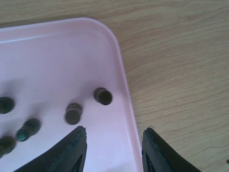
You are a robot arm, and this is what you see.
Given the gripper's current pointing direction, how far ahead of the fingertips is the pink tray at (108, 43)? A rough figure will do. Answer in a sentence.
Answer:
Along the tool axis, the pink tray at (108, 43) sits beyond the tool tip by 8 cm.
